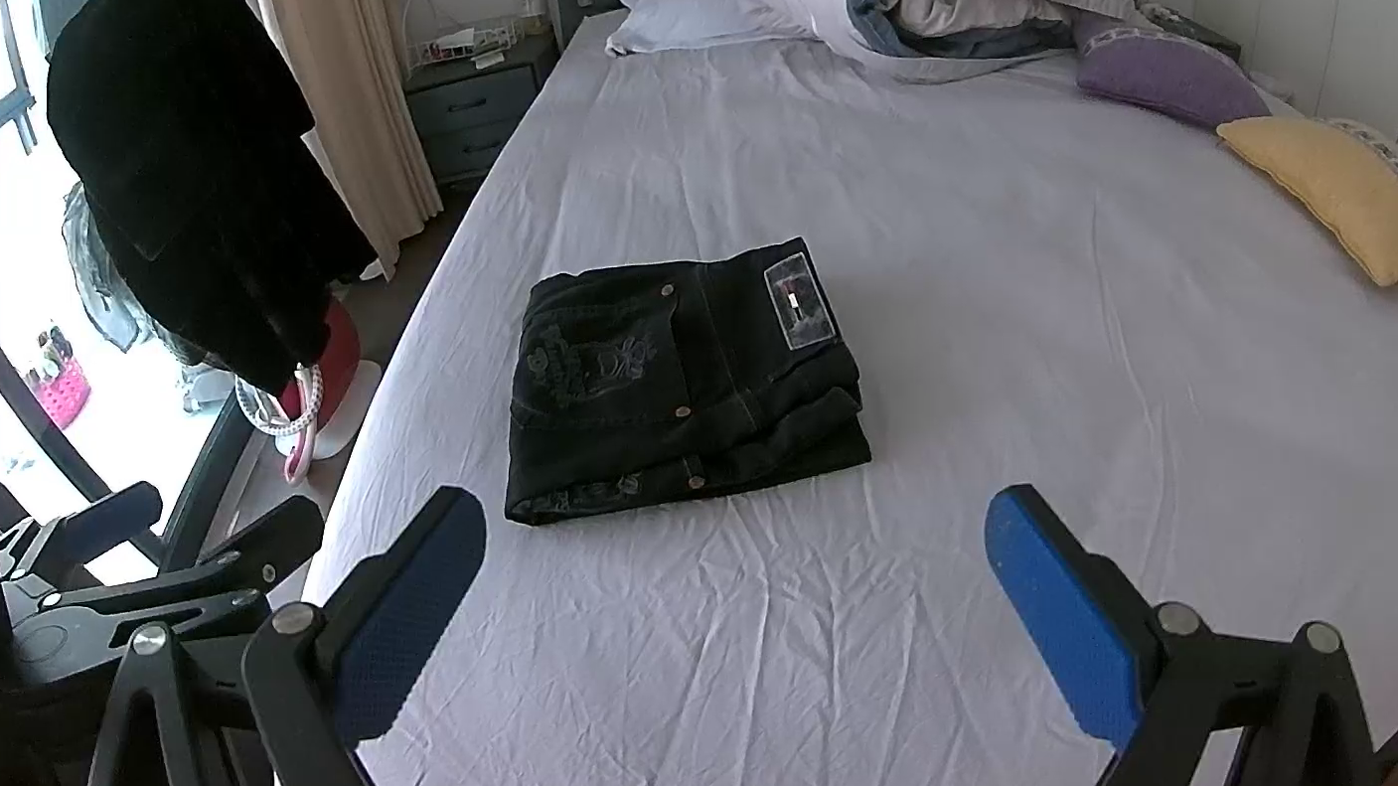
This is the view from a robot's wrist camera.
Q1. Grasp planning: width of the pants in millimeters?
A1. 237

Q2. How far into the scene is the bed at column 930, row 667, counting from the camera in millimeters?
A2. 269

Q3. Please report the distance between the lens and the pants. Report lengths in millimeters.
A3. 417

